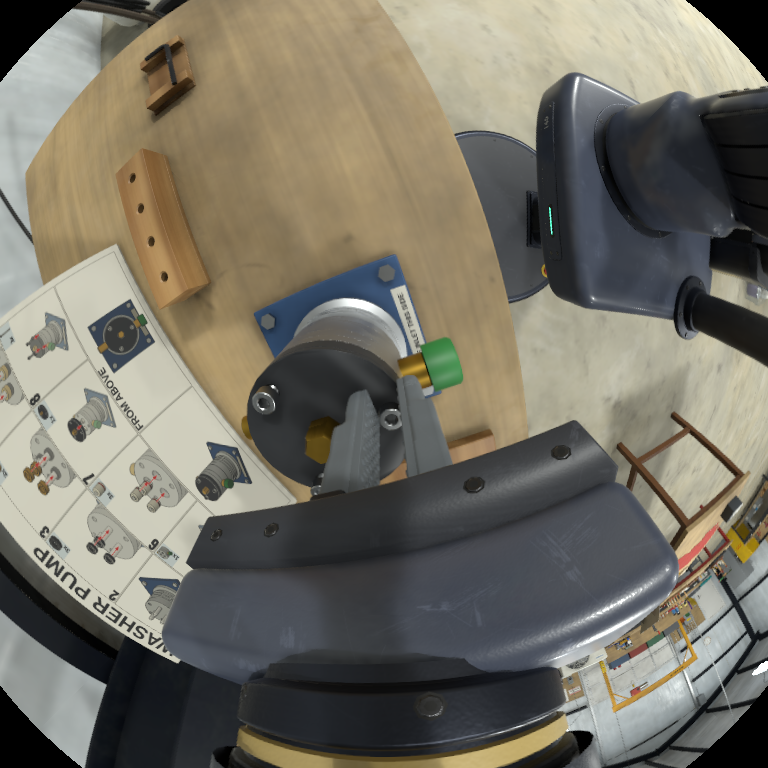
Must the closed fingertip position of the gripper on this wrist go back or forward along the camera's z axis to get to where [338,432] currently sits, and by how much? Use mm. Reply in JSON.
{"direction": "back", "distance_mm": 34}

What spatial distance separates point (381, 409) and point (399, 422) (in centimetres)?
1.2

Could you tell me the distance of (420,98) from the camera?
0.183 metres

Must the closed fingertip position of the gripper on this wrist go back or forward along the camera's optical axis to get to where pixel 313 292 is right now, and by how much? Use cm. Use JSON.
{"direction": "forward", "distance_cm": 10.4}

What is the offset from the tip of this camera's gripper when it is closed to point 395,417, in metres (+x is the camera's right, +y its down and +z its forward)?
(0.004, 0.010, 0.002)

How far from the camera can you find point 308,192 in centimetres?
22.5

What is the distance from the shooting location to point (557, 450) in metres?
0.055

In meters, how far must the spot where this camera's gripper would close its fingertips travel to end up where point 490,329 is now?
0.179

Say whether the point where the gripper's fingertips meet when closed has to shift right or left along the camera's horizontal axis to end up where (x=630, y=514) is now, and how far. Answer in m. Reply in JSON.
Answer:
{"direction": "right", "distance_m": 0.040}

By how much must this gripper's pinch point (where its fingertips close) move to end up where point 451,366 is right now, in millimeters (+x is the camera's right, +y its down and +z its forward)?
(39, -19, 20)

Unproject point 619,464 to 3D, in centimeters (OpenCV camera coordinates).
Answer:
(165.4, 56.5, 154.9)

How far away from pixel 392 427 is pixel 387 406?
1.2 centimetres

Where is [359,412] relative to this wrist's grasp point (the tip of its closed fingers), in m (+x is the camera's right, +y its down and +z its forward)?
(-0.013, 0.005, -0.023)

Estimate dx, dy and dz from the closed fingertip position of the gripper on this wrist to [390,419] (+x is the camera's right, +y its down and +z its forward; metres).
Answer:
(0.002, 0.011, 0.003)

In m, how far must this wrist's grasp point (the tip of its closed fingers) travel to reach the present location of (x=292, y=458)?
0.073

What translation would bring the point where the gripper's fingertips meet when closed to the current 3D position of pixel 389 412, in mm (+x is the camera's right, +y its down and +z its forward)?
(1, 6, -5)

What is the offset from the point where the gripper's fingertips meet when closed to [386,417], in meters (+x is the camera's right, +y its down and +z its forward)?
(-0.001, 0.010, 0.002)

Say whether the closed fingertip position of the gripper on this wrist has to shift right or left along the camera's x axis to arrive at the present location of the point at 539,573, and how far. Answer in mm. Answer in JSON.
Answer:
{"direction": "right", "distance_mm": 22}

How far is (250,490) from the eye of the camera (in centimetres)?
33.0
